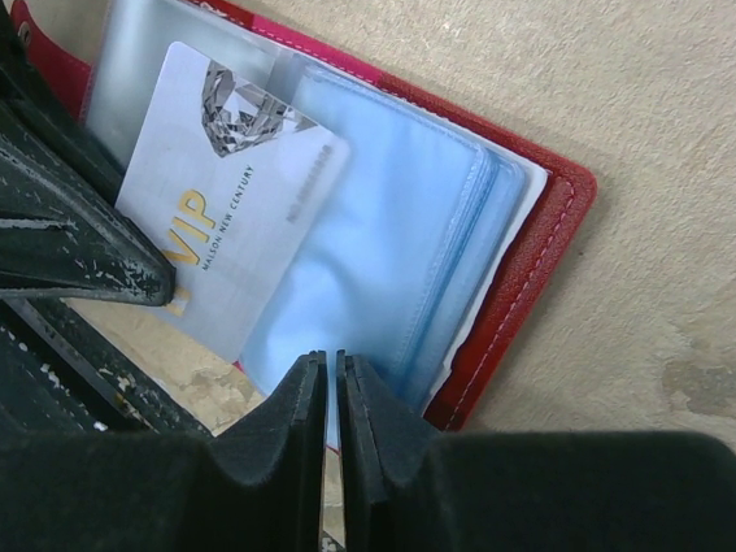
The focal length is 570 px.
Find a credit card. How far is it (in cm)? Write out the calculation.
Location: (234, 221)
Opposite edges: (131, 160), (296, 254)
Span in the image = √((296 - 131)² + (254 - 160)²) = 190 px
Real span ≈ 5.6 cm
Distance from the camera = focal length × real span / span in the image = 570 × 5.6 / 190 = 16.8 cm
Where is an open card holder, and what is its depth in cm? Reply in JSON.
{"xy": [545, 227], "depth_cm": 12.6}
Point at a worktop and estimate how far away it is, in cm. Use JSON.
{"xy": [688, 85], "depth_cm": 11.0}
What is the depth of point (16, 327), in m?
0.255
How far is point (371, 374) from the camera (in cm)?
12.2
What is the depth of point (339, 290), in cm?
14.9
